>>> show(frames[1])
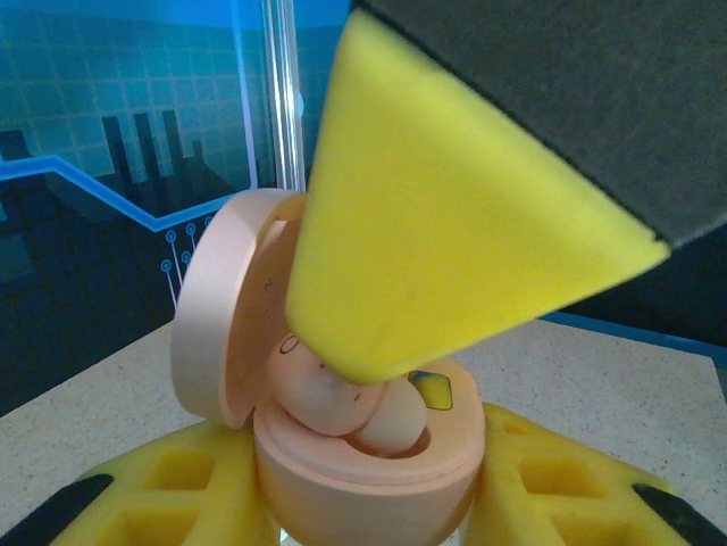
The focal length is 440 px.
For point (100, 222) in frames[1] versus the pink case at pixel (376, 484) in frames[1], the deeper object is point (100, 222) in frames[1].
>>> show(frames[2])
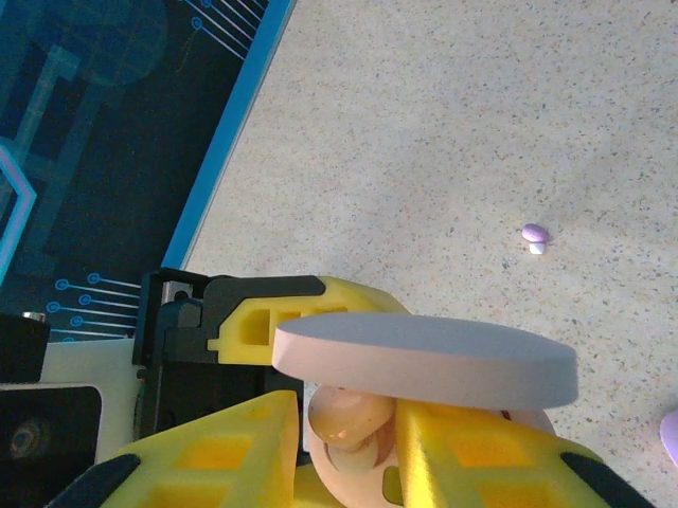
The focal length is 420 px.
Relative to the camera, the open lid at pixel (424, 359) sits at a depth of 0.06 m.
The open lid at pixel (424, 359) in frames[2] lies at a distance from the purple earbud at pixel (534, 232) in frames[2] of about 0.33 m.
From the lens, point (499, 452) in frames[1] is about 0.07 m away.
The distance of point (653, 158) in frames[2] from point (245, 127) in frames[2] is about 0.53 m.
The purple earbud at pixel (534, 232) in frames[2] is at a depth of 0.35 m.
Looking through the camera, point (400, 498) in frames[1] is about 0.06 m away.
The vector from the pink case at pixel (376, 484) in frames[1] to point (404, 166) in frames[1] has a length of 0.04 m.
